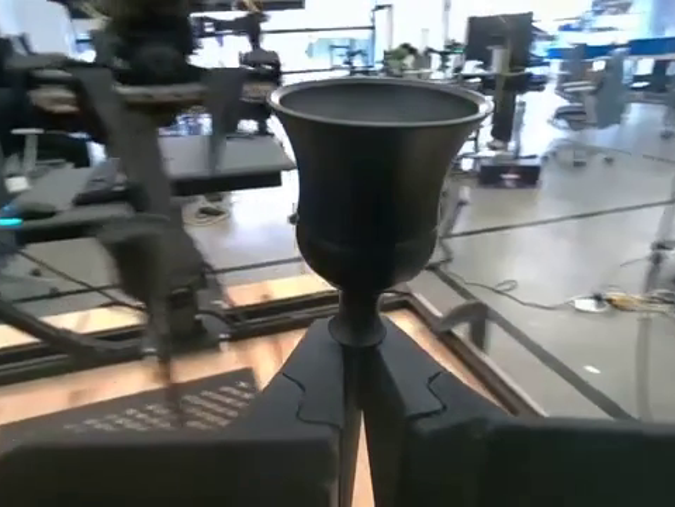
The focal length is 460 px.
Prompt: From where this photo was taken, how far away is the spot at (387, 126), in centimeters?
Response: about 7 centimeters

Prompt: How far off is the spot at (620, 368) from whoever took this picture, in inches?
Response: about 77 inches

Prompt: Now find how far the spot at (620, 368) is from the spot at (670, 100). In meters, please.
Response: about 5.07 meters

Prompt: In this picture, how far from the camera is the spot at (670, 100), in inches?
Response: about 221 inches

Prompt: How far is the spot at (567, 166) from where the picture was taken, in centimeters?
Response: about 484 centimeters

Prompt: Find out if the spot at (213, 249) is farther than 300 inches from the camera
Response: no

